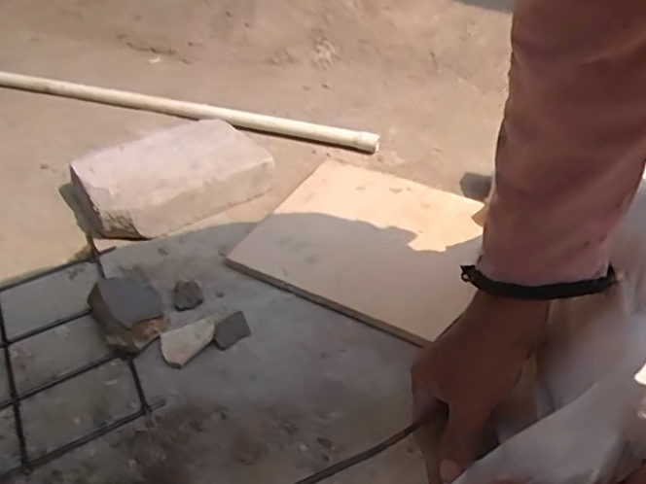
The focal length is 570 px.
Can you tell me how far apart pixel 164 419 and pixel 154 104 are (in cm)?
87.9

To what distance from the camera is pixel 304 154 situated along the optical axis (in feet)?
3.97

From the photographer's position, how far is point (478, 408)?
36.3cm

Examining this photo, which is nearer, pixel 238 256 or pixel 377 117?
pixel 238 256

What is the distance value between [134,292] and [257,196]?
0.32 meters

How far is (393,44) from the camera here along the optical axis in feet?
5.46

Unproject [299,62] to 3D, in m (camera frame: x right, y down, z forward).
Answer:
(-0.069, -0.518, 1.632)

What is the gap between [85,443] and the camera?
647mm

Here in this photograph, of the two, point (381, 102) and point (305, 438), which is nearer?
point (305, 438)

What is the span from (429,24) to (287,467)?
56.79 inches

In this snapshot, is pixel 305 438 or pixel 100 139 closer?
pixel 305 438

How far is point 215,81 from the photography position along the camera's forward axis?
4.860ft

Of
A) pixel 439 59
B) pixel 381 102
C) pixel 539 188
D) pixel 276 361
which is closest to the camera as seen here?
pixel 539 188

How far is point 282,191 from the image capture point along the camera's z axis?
3.571 ft

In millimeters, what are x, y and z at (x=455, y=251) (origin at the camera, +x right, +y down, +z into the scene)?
(213, 15, 908)

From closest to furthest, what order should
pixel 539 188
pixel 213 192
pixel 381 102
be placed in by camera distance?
pixel 539 188, pixel 213 192, pixel 381 102

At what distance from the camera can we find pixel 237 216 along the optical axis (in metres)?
1.03

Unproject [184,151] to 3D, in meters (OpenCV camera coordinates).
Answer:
(-0.253, -0.166, 1.032)

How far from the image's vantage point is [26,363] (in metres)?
0.73

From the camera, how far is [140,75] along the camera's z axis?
145.7 centimetres

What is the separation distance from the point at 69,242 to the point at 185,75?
2.315ft

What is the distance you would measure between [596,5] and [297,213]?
727mm

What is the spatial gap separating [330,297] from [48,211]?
55.2 cm
